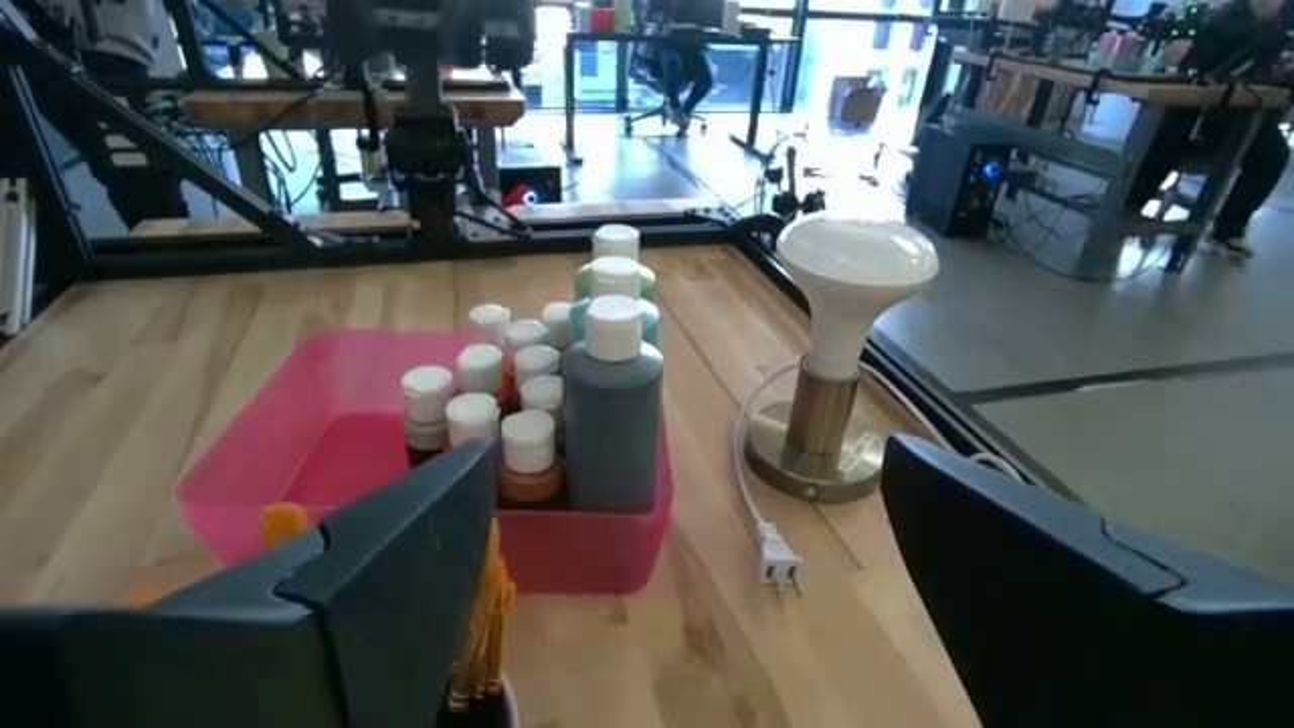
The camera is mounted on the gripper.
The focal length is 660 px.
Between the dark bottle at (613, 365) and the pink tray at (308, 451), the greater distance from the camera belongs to the pink tray.
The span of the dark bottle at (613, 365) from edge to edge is 4.7 cm.
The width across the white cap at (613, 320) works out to 2.5 cm.
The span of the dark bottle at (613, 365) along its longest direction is 11.0 cm.
